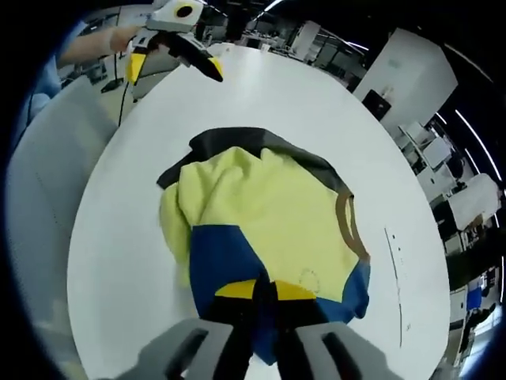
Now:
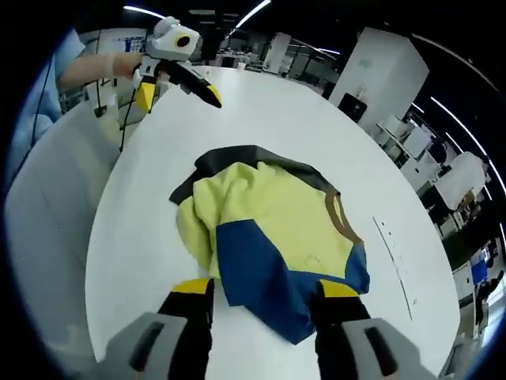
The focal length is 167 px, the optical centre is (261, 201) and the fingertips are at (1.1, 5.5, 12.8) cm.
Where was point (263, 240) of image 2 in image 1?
[246, 249]
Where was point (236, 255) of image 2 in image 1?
[210, 265]
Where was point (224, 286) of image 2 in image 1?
[194, 296]
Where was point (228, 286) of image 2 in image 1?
[199, 298]
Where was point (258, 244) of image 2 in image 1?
[238, 253]
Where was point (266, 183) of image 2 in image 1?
[268, 174]
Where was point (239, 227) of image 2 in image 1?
[218, 231]
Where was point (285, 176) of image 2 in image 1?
[294, 167]
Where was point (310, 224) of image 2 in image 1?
[313, 230]
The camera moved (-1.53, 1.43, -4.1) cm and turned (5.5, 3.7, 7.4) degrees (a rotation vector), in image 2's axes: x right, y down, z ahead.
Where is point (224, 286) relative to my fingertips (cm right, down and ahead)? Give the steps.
In image 1: (194, 296)
Lens distortion: too large to triangulate
Depth by eye ≈ 14.2 cm
Right of the camera ≈ -3.5 cm
Down from the camera ≈ 8.0 cm
From the fingertips = (right, down, depth) − fingertips = (-3.5, 8.0, 14.2) − (1.1, 5.5, 12.8) = (-4.6, 2.5, 1.4) cm
Would the fingertips close on that exact spot? no
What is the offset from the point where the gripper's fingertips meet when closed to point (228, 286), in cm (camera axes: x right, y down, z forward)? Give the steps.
In image 1: (199, 298)
Lens distortion: too large to triangulate
Depth by eye ≈ 14.3 cm
Right of the camera ≈ -3.1 cm
Down from the camera ≈ 8.1 cm
From the fingertips = (right, down, depth) − fingertips = (-3.1, 8.1, 14.3) − (1.1, 5.5, 12.8) = (-4.2, 2.6, 1.5) cm
Would the fingertips close on that exact spot? no
